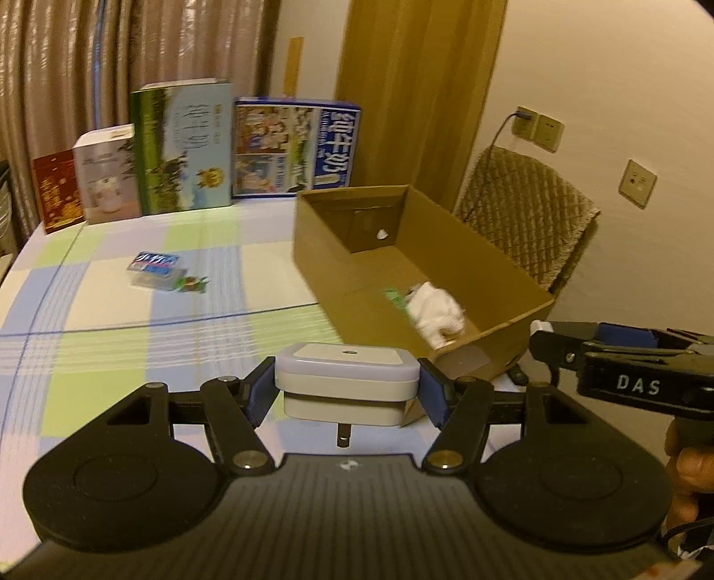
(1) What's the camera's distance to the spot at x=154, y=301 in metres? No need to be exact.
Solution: 0.43 m
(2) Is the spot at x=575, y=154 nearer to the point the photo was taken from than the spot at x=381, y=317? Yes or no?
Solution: no
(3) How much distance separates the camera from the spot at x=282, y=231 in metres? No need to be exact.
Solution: 0.63 m
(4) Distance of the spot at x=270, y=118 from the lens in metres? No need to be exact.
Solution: 0.62 m
